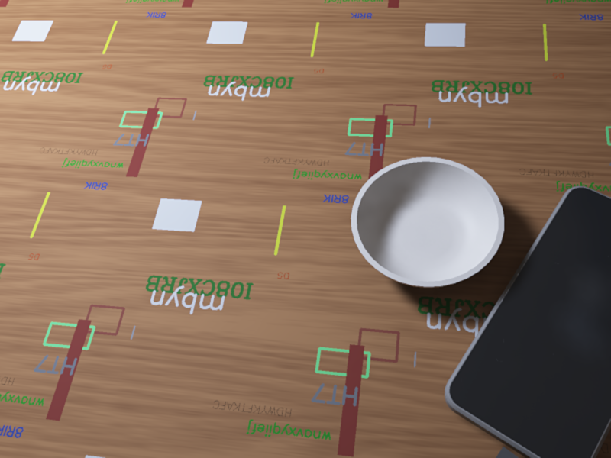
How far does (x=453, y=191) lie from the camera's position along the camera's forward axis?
37.7cm

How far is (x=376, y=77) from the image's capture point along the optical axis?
440 mm

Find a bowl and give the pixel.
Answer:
[427,222]

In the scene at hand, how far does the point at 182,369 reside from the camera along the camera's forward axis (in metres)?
0.353

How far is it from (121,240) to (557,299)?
0.252 m

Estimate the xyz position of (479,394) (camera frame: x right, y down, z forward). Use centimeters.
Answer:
(8.5, 8.1, 31.9)

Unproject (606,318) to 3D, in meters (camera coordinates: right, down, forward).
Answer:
(0.152, 0.045, 0.330)

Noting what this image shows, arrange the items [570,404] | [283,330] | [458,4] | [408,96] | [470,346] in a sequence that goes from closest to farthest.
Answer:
[570,404] < [470,346] < [283,330] < [408,96] < [458,4]

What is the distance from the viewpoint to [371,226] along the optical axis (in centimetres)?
37.2

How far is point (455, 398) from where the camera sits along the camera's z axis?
12.58 inches

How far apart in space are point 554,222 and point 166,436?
0.778 ft

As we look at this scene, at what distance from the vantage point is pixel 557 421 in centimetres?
30.8

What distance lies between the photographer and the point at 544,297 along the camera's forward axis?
13.38 inches

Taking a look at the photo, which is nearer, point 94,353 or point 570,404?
point 570,404

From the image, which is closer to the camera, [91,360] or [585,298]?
[585,298]

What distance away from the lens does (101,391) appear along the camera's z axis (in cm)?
35.2

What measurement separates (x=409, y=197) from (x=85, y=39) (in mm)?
283

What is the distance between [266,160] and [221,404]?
0.156m
